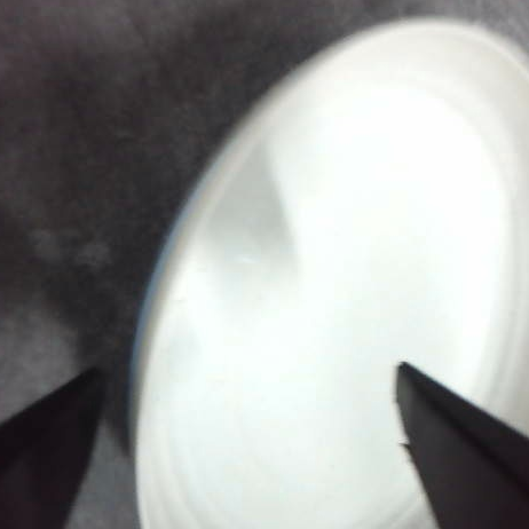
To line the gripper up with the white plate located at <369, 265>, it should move 4 cm to the right and 0 cm up.
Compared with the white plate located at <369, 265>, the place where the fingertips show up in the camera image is lower.
